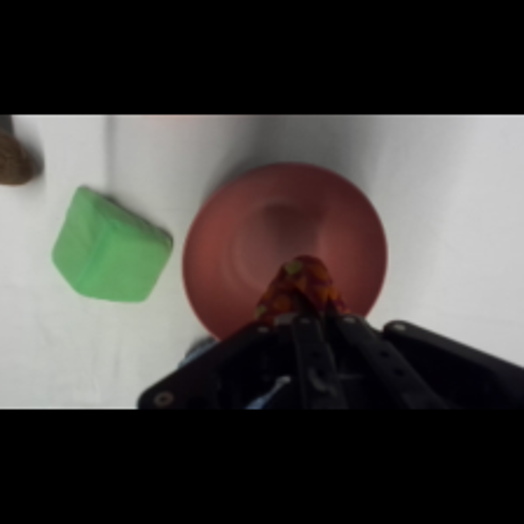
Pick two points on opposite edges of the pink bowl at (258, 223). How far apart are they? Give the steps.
Actual size ≈ 16.5 cm
Edge pixels: (184, 262), (382, 229)
Size in the image = √((382 - 184)² + (262 - 229)²) = 201 px
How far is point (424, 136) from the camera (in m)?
0.273
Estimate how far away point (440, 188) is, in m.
0.289
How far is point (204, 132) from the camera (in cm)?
25.7
